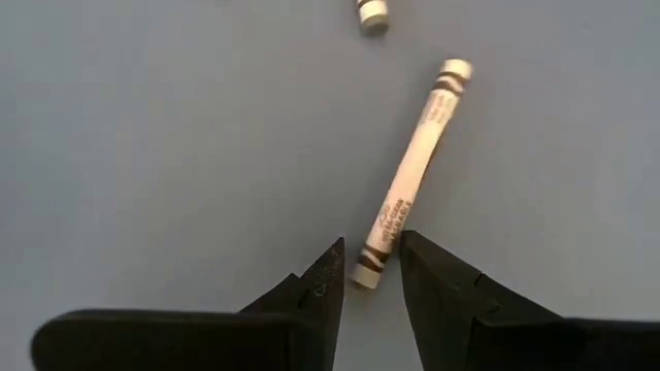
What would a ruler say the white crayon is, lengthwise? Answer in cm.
~7.9 centimeters

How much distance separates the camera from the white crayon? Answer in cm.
~10.5 centimeters

